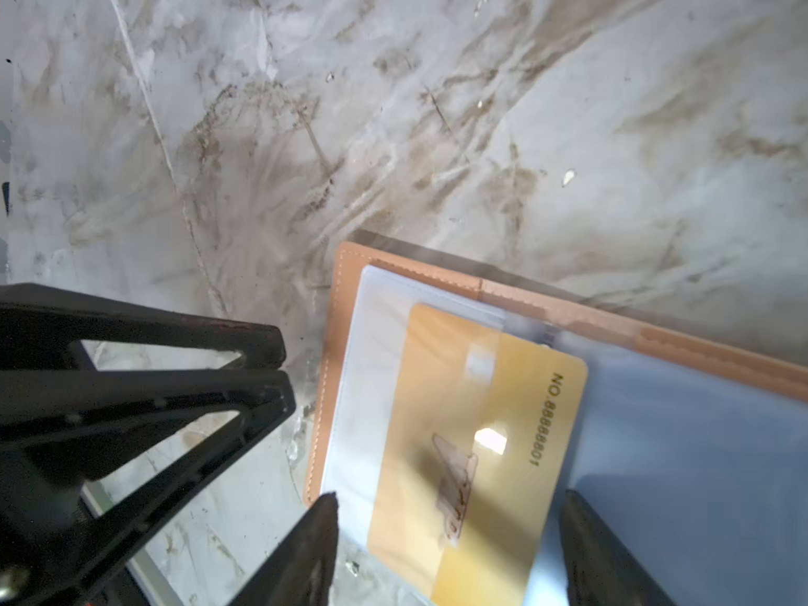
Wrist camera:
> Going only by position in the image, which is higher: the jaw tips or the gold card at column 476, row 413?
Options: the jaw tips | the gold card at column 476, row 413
the gold card at column 476, row 413
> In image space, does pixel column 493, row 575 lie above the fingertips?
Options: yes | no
no
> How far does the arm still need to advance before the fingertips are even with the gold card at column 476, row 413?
0.016 m
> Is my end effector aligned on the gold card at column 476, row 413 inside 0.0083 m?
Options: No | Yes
No
